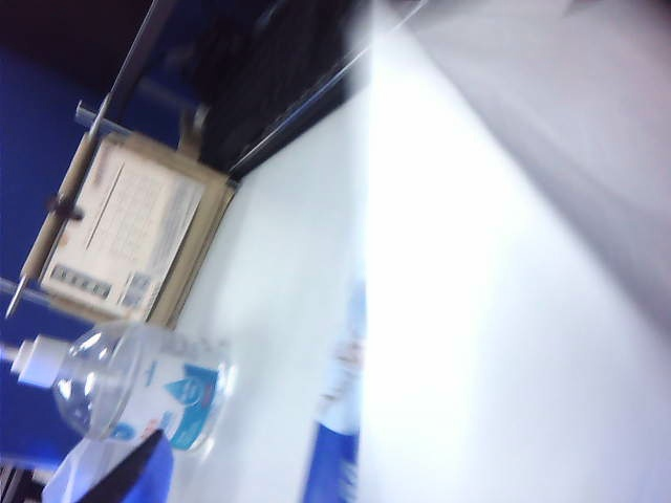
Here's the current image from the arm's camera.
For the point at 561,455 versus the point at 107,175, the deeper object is the point at 107,175.
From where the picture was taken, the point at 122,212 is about fifty centimetres away.
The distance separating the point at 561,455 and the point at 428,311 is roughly eight centimetres.
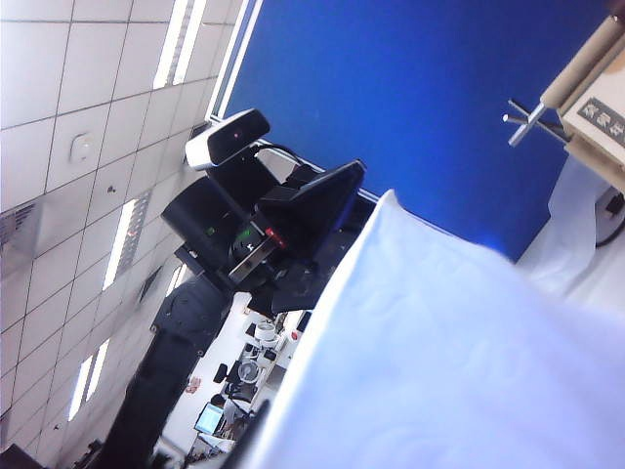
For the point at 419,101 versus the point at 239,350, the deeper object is the point at 239,350.
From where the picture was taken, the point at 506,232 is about fifty-nine centimetres away.
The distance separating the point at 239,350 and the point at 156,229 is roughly one hundred eighty-six centimetres.
